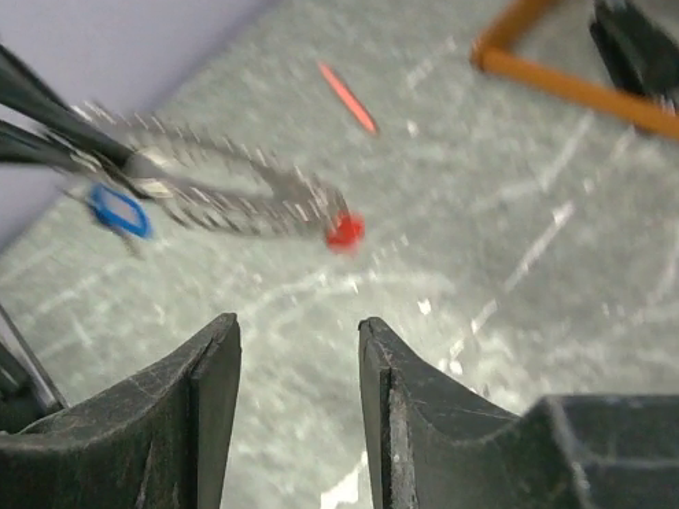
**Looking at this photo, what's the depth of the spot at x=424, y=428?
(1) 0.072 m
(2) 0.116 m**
1

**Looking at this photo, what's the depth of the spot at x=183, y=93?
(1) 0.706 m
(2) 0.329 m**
1

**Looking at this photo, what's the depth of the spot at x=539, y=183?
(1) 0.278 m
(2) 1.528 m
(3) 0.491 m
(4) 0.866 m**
3

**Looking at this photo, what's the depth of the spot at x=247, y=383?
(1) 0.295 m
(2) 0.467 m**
2

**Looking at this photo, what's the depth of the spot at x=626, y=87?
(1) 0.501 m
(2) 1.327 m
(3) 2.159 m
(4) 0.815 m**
1

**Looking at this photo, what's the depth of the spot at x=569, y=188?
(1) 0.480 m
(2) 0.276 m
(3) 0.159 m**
1

